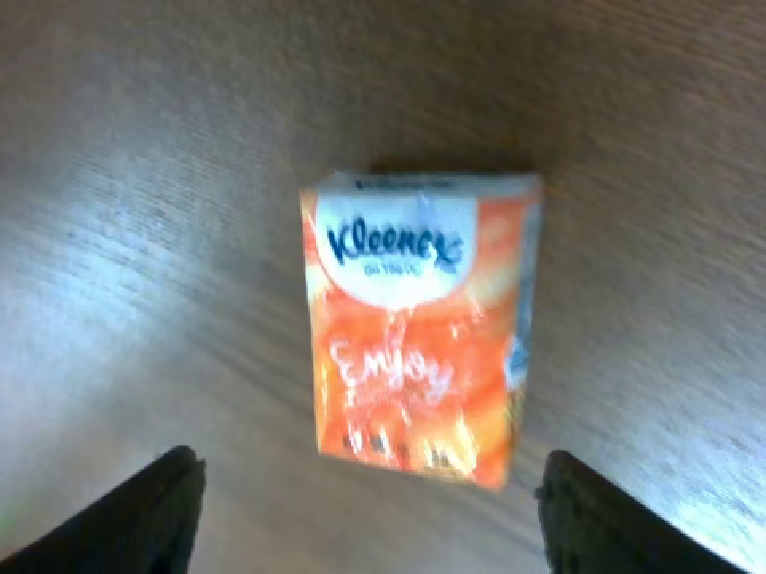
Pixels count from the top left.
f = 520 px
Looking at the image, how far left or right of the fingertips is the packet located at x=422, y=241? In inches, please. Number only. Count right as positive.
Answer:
0.4
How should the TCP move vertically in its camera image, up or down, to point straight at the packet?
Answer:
up
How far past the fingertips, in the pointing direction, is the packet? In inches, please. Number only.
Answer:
1.3
